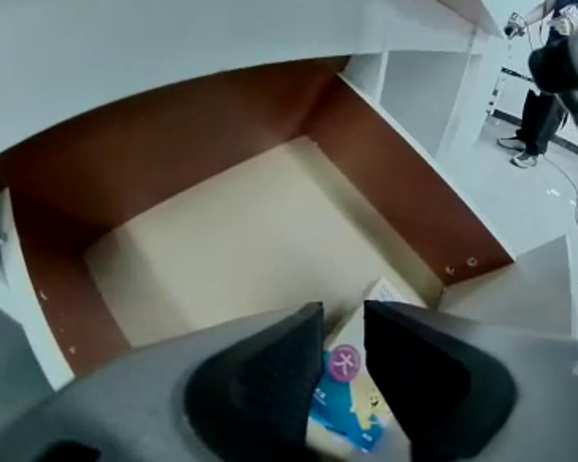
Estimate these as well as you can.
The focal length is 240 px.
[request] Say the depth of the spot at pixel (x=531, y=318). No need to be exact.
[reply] 12cm
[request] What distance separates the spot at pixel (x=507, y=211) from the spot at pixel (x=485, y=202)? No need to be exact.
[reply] 15cm
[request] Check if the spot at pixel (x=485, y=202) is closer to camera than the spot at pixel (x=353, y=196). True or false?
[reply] false
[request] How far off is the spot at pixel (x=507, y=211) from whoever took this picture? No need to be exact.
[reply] 94cm
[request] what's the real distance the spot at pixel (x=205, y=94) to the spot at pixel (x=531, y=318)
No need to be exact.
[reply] 29cm
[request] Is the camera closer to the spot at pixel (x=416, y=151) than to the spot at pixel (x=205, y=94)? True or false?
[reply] false
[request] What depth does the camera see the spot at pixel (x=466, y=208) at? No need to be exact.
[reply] 19cm
